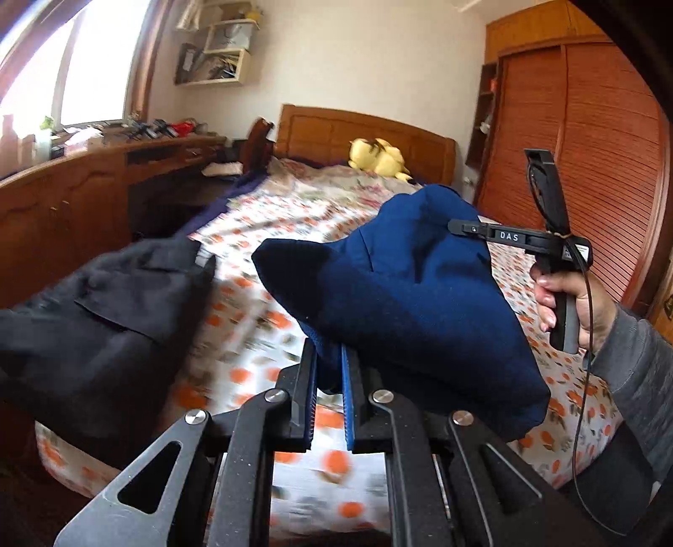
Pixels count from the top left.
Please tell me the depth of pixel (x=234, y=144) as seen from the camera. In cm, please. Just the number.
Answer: 166.9
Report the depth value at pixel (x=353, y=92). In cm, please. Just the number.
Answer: 161.9
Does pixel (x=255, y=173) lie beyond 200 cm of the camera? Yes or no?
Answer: No
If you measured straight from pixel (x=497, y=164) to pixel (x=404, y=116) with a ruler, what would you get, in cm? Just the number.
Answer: 82.8
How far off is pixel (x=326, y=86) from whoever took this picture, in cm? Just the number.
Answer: 158.8
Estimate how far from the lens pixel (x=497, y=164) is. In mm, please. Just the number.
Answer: 1425
